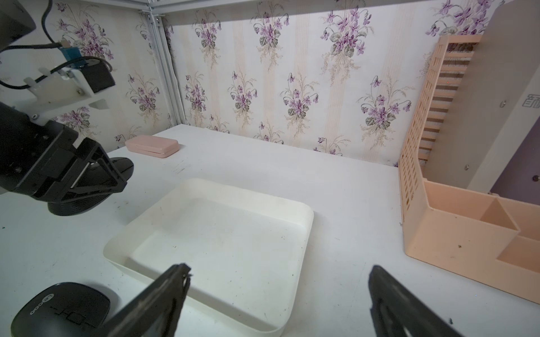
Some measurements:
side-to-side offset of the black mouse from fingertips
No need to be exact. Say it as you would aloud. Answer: twenty-four centimetres left
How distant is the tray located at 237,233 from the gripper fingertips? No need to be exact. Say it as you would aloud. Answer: twenty-five centimetres
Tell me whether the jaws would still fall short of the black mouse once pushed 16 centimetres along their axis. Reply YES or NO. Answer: NO
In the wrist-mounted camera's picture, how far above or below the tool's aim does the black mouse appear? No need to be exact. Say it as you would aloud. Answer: fifteen centimetres down
